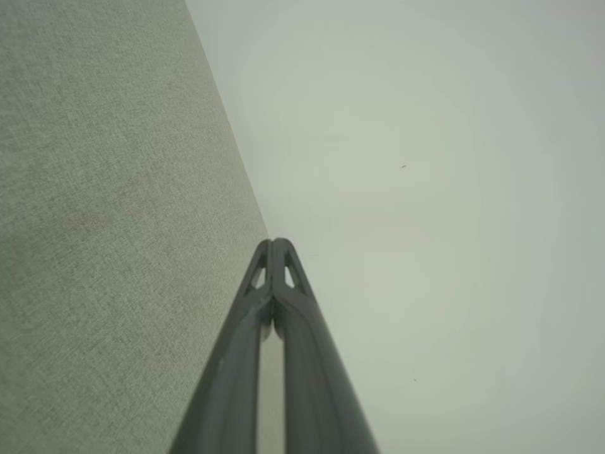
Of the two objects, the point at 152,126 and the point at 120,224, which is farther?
the point at 152,126

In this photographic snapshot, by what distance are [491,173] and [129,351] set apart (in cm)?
66.3

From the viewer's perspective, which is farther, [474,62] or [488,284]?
[488,284]

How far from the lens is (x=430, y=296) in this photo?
2.333 ft

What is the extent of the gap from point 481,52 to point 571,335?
2.188 ft

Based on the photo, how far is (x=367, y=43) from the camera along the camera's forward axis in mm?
534

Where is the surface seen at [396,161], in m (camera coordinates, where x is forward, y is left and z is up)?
(0.605, -0.179, 0.126)

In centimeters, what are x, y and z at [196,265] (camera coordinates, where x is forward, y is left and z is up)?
(26.9, 9.7, -3.5)

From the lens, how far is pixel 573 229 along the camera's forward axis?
0.639 meters

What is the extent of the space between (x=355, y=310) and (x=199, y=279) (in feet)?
1.743

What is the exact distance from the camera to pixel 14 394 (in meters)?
0.111

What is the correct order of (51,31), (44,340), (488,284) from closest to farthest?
1. (44,340)
2. (51,31)
3. (488,284)

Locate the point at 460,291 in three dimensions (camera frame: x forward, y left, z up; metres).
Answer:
(0.705, -0.352, -0.143)

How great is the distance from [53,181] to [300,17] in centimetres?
50.9

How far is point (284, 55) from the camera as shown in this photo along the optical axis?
53.9 centimetres

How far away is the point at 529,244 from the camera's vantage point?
65.7 cm

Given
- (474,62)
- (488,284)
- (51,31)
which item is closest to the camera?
(51,31)

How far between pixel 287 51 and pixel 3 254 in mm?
537

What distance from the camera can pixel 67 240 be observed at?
154 mm

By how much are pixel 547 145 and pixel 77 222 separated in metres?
0.730

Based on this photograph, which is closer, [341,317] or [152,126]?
[152,126]

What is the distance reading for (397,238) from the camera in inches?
26.02

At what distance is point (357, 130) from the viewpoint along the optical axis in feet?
1.918
